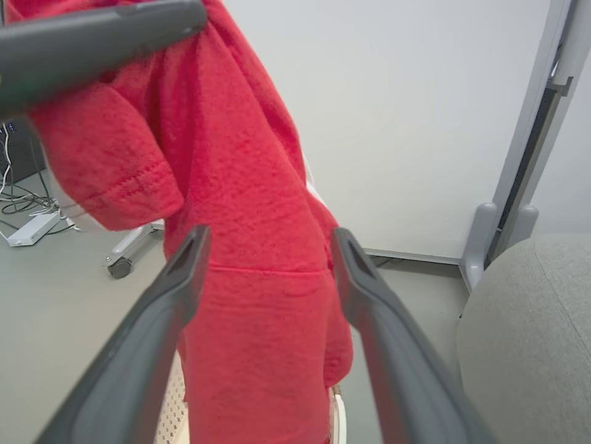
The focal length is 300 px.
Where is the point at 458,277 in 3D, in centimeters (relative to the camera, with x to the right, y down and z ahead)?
(43.3, 14.9, 82.6)

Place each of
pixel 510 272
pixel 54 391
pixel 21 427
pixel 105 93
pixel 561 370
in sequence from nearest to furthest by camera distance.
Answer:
pixel 105 93 < pixel 561 370 < pixel 510 272 < pixel 21 427 < pixel 54 391

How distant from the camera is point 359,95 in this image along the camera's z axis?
0.622 metres

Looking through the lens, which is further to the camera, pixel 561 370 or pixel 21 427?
pixel 21 427

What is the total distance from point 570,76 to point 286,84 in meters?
0.515

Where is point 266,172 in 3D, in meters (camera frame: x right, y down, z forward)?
(-0.012, -0.019, 0.115)

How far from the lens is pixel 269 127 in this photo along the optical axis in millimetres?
116

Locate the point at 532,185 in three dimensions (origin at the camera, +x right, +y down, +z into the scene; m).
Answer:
(0.493, -0.076, 0.644)

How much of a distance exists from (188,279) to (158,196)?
37 mm

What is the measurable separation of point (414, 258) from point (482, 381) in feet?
1.417

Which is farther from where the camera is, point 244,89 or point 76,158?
point 244,89

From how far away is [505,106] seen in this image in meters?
0.578

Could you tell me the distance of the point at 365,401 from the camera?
0.558 metres

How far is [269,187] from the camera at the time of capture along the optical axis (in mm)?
116

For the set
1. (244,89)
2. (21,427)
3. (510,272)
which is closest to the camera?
(244,89)

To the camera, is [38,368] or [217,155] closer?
[217,155]

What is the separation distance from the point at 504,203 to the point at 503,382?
0.457 metres

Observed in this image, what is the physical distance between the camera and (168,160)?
0.350 ft

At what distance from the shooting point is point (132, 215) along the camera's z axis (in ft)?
0.324

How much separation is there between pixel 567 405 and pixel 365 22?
1.999 feet

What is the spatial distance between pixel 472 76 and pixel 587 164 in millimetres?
291

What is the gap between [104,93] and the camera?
84 mm

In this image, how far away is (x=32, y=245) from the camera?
994 mm
